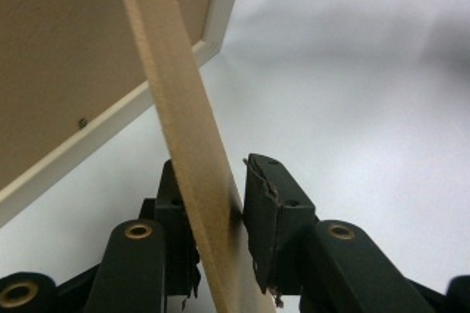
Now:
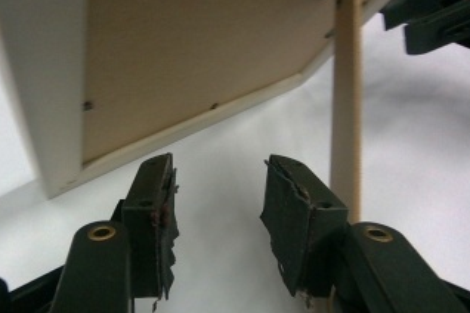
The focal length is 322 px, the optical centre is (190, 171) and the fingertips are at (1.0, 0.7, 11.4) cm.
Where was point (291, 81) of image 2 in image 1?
[198, 53]
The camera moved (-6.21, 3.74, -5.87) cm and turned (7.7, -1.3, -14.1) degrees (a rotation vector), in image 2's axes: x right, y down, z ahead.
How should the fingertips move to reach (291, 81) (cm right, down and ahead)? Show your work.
Match in image 1: (198, 53)
Lens distortion: small
Without the rotation = (198, 53) rotated by (-7.7, 1.3, 14.1) degrees = (227, 106)
Shift in x = 227 - 291 = -64 px
Pixels from centre = 227 - 190 = 37 px
Depth = (focal length × move right - pixels from centre × move ahead) / shift = (322 × (-6.21) - 37 × (-5.87)) / (-64) = (-1999.62 - (-217.19)) / (-64) = -1782.43 / (-64) = 27.9 cm
Right of the camera = (x - centre x) × depth / focal length = (291 - 190) × 27.9 / 322 = 8.8 cm
Down from the camera = (y - centre y) × depth / focal length = (81 - 171) × 27.9 / 322 = -7.8 cm
From the fingertips = (right, down, depth) - fingertips = (8.8, -7.8, 27.9) - (1.0, 0.7, 11.4) = (7.8, -8.5, 16.5) cm
Between the fingers? no
